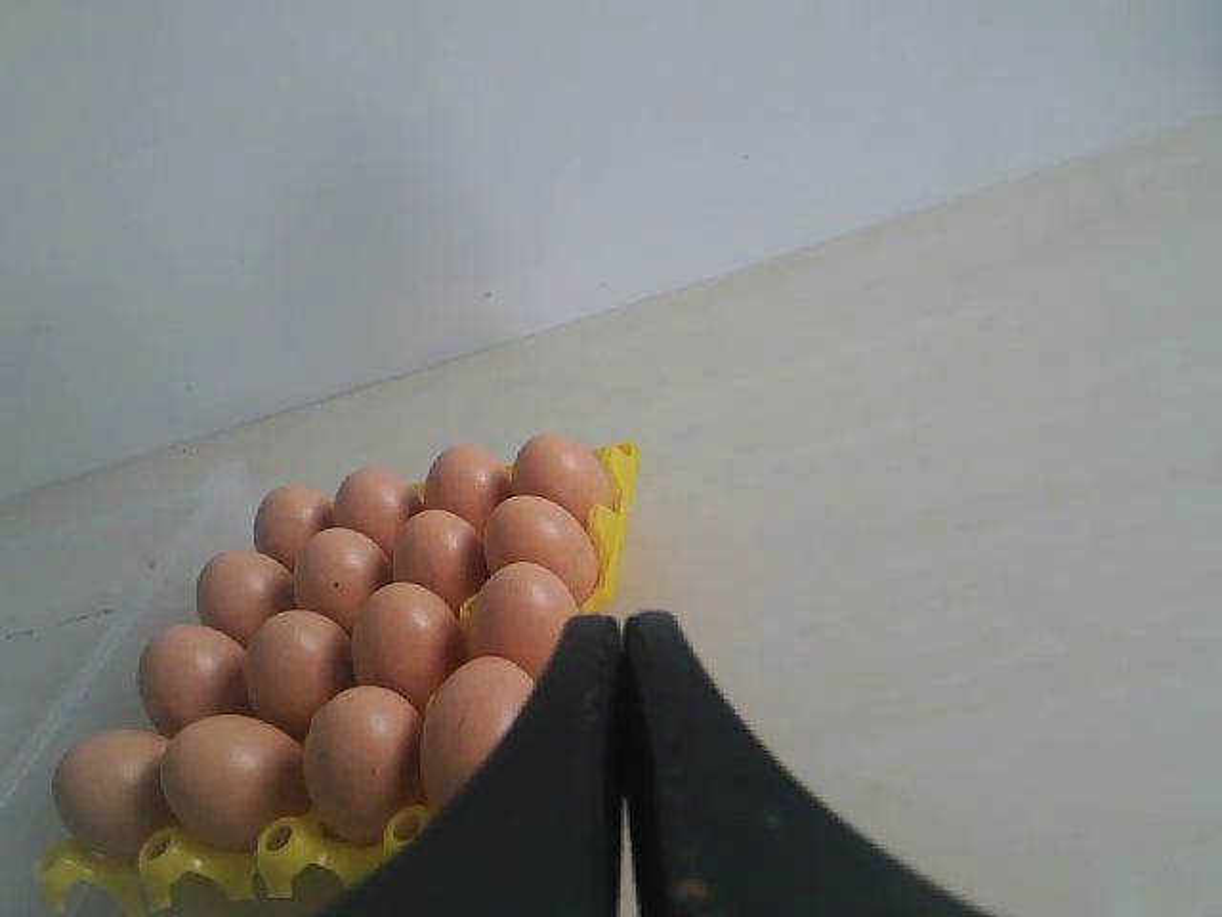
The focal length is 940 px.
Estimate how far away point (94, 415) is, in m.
0.745
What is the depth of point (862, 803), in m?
0.305
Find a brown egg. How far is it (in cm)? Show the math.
Pixel: (107, 793)
Edges: (106, 733), (118, 858)
Size in pixels = √((118 - 106)² + (858 - 733)²) = 126 px
Real size ≈ 4.3 cm
Depth = focal length · real size / size in pixels = 940 · 4.3 / 126 = 32.1 cm
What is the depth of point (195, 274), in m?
0.685
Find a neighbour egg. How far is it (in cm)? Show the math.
Pixel: (188, 679)
Edges: (140, 689), (243, 658)
Size in pixels = √((243 - 140)² + (689 - 658)²) = 108 px
Real size ≈ 4.1 cm
Depth = focal length · real size / size in pixels = 940 · 4.1 / 108 = 35.7 cm
